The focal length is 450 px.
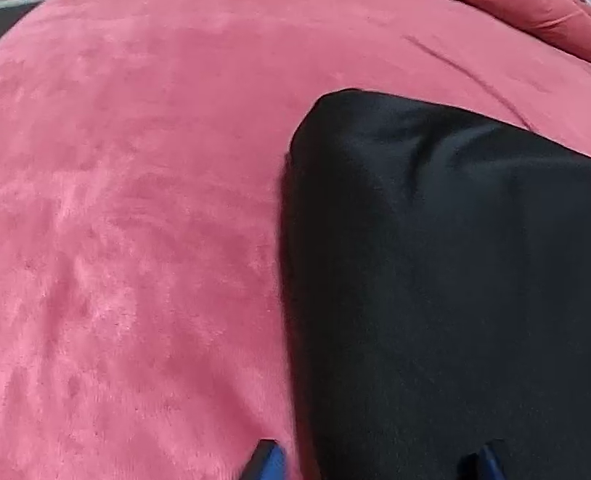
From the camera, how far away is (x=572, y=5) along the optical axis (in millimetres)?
1067

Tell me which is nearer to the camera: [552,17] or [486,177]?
[486,177]

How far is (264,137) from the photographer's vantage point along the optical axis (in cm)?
28.3

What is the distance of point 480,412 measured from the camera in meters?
0.12

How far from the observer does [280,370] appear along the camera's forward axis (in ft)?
0.55

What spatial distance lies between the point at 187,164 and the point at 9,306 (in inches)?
4.90

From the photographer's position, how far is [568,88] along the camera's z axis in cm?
65.4

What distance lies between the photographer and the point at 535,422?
12.3 centimetres

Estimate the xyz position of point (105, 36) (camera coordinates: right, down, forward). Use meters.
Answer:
(-0.194, -0.207, 0.385)

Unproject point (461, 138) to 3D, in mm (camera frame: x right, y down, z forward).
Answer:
(81, -54, 211)

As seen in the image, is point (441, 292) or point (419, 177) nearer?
point (441, 292)

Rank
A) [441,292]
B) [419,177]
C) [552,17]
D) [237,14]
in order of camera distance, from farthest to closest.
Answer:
[552,17] > [237,14] > [419,177] > [441,292]

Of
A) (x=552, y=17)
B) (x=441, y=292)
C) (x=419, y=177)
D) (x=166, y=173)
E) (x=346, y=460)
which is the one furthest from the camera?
(x=552, y=17)

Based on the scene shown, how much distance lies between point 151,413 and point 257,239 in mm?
99

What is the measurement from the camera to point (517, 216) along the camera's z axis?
0.18m

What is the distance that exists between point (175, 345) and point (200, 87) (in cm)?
22.1

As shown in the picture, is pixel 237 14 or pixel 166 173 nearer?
pixel 166 173

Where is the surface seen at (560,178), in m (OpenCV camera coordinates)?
(0.136, -0.038, 0.205)

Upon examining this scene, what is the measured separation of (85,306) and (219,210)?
0.276ft

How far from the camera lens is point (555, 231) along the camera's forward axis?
7.08 inches

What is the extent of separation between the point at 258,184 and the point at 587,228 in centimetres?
17.4

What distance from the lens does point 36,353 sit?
15.2 cm

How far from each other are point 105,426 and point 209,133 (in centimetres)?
19.0
